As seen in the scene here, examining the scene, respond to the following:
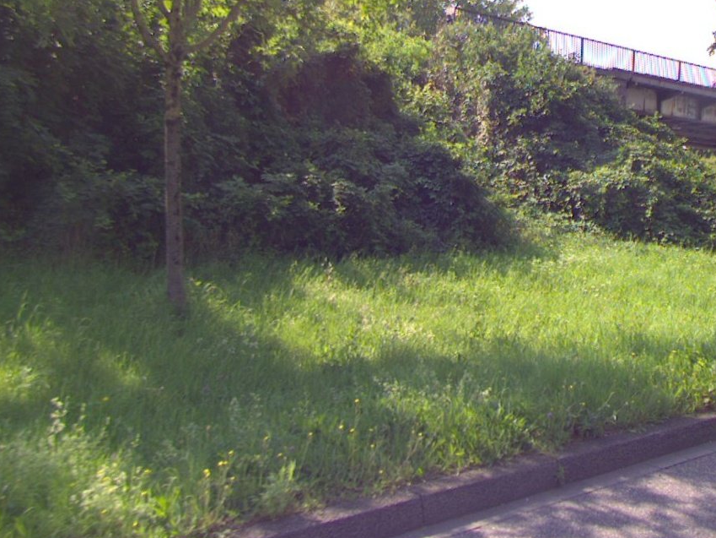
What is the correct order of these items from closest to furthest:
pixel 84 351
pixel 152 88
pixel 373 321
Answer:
pixel 84 351 < pixel 373 321 < pixel 152 88

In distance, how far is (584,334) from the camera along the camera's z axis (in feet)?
25.7

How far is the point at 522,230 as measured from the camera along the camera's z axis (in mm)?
14130

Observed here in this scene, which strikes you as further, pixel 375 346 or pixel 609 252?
pixel 609 252

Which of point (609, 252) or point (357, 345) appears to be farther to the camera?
point (609, 252)

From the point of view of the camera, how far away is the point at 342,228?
1165 centimetres

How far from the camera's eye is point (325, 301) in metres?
8.80

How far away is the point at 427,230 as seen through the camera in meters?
12.4

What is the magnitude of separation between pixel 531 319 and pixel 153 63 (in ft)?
24.4

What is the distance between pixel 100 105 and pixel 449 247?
5669 mm

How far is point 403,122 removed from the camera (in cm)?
1626

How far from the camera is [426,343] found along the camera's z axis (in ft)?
25.2

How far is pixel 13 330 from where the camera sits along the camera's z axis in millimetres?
6993

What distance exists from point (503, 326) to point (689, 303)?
3.05m

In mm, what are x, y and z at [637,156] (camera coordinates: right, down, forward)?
(6269, -2401, 18113)

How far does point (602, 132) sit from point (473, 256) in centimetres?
1039

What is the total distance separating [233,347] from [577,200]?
1237 centimetres

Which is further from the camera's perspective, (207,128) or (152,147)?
(207,128)

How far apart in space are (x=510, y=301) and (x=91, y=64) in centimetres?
649

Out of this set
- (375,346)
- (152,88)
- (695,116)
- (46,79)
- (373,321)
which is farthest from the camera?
(695,116)

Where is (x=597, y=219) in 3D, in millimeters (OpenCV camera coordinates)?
(5114, -1015, 17351)

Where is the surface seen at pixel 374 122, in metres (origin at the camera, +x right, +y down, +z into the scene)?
(0.35, -2.67, 15.86)

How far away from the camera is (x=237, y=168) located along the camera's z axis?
12912 millimetres
